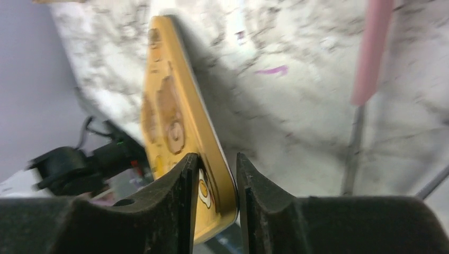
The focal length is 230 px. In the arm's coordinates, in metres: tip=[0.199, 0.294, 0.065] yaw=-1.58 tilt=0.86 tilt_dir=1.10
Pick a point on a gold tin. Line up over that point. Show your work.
Gold tin: pixel (180, 134)
Spot straight below the gripper: (265, 129)
Gap right in the image ≈ -0.051 m
Gap up in the image ≈ -0.006 m
Image right, in the arm's axes = (cos(yaw), sin(yaw)) = (cos(-1.58), sin(-1.58)) = (-0.009, -1.000)
Image up, in the arm's axes = (-sin(yaw), cos(yaw)) = (1.000, -0.009)
Move = gap right × image right + gap up × image up = -0.051 × (-0.009, -1.000) + (-0.006) × (1.000, -0.009) = (-0.006, 0.051) m
New position = tip + move = (0.199, 0.294) + (-0.006, 0.051) = (0.193, 0.345) m
Distance to move = √((-0.006)² + 0.051²) = 0.051 m
Lined up before moving (within 0.02 m)? 0.051 ≥ 0.02, so no
